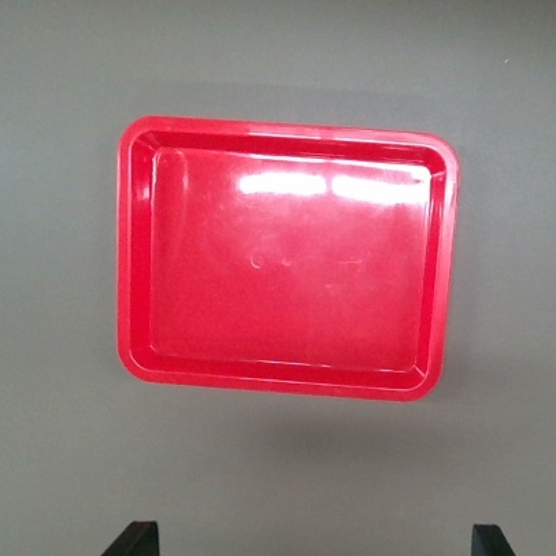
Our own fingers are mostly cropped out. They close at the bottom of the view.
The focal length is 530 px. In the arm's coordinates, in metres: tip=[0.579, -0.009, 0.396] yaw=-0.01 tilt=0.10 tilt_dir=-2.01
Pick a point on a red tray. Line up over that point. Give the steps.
Red tray: pixel (286, 249)
Spot straight below the gripper: (356, 326)
Error right in the picture ≈ -0.070 m
Error up in the picture ≈ 0.081 m
Picture right, in the arm's axes = (cos(yaw), sin(yaw)) = (cos(-0.01), sin(-0.01)) = (1.000, -0.010)
Picture up, in the arm's axes = (-sin(yaw), cos(yaw)) = (0.010, 1.000)
Move = error right · picture right + error up · picture up = -0.070 · (1.000, -0.010) + 0.081 · (0.010, 1.000) = (-0.069, 0.082) m
New position = tip + move = (0.579, -0.009) + (-0.069, 0.082) = (0.510, 0.073) m
Distance to move = √((-0.069)² + 0.082²) = 0.107 m
Lined up before moving (within 0.02 m)? 0.107 ≥ 0.02, so no
